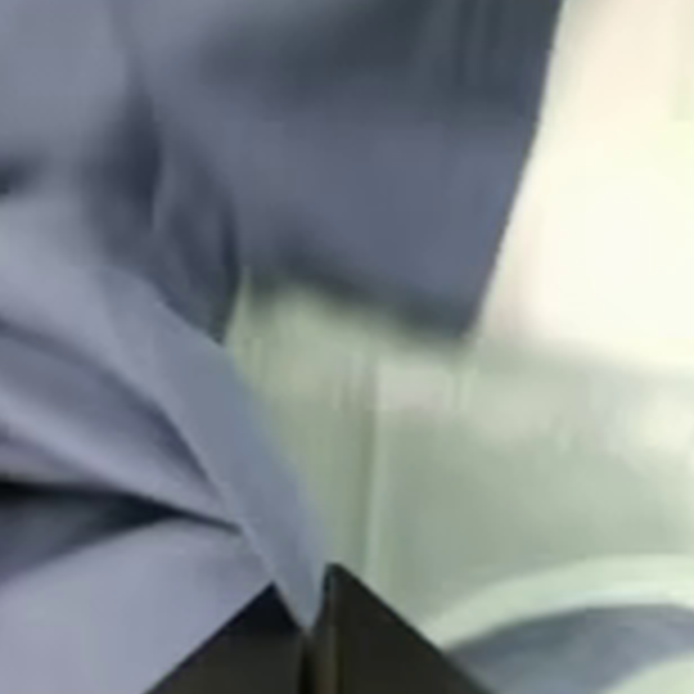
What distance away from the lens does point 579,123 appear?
0.889ft

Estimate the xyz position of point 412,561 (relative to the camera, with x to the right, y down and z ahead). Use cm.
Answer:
(2.0, 6.5, 31.3)

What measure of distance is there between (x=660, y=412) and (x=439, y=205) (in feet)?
0.264

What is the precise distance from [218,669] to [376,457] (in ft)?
0.573

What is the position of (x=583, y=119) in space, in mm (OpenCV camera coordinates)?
(60, -58, 270)

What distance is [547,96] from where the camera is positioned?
273 millimetres

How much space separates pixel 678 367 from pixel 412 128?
0.094 meters

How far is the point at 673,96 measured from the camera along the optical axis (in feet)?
0.852

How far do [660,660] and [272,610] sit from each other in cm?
15.8

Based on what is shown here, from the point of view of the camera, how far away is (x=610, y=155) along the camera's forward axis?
0.269m

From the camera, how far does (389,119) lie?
0.280 meters

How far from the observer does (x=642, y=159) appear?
266mm

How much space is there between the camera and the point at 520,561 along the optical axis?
0.298m

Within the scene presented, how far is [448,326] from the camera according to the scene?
11.58 inches

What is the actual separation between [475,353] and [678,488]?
0.213 ft

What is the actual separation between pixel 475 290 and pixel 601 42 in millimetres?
70

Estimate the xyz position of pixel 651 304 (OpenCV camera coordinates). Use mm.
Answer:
(78, -11, 271)

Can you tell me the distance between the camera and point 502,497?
0.298 m
